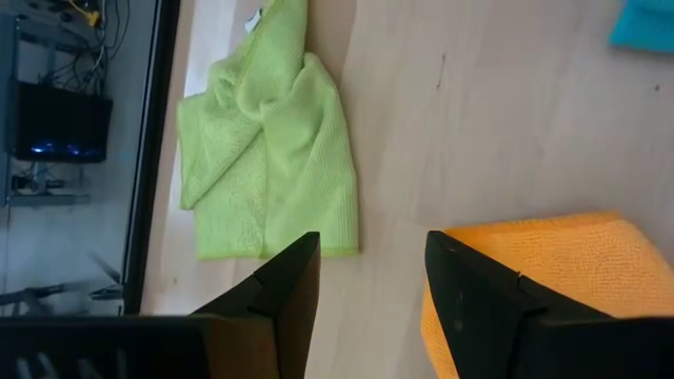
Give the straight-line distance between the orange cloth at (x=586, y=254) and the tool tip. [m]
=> 0.118m
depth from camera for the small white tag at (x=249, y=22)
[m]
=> 0.306m
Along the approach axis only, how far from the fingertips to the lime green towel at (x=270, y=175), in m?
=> 0.177m
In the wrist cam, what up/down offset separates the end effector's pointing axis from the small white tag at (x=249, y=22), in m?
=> Up 0.096m
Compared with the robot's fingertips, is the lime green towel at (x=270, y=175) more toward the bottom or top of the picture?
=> Top
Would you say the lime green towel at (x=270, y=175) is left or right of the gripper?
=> Left
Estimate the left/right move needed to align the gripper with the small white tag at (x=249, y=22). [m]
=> Left 0.093m
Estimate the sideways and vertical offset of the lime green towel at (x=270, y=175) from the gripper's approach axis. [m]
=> Left 0.069m, down 0.028m
